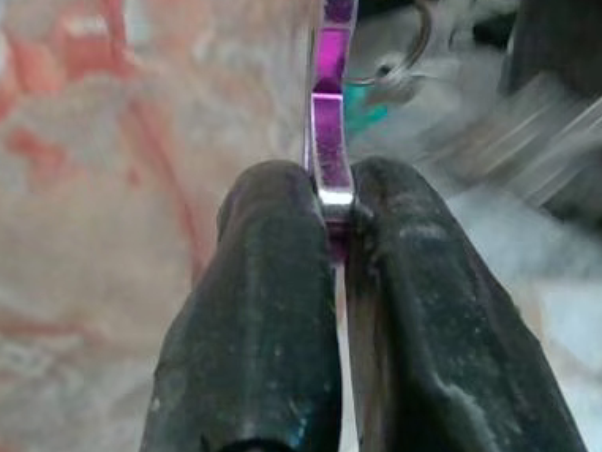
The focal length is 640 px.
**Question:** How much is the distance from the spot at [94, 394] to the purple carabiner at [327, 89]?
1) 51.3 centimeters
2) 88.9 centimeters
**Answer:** 1)

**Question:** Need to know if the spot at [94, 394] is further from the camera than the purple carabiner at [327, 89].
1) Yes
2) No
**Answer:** 1)

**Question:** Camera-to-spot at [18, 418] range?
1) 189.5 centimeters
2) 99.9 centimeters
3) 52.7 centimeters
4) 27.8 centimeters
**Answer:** 3)

